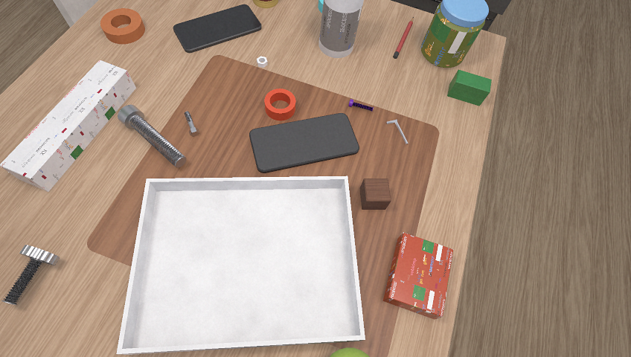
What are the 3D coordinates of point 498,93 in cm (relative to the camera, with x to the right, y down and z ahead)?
(90.2, -41.9, 178.8)

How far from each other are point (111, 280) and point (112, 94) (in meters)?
0.27

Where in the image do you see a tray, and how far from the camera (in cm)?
[242,265], 45.9 cm

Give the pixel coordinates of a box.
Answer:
(70, 126)

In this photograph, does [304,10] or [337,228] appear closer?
[337,228]

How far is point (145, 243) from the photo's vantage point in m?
0.45

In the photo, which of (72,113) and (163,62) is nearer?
(72,113)

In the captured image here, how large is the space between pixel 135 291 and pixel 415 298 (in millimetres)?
327

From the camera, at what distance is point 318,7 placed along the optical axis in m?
0.69

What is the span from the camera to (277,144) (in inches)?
21.17

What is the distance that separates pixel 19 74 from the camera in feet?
5.28

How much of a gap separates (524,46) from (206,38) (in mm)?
1928

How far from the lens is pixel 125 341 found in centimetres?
38.9

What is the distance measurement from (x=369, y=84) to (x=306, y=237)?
11.50 inches

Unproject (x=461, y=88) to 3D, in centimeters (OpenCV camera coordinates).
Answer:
(23.9, -14.6, 59.4)

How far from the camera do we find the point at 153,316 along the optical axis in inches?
16.69

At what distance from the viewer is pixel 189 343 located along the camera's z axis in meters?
0.41

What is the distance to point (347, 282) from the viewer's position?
0.46m

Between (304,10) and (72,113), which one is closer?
(72,113)
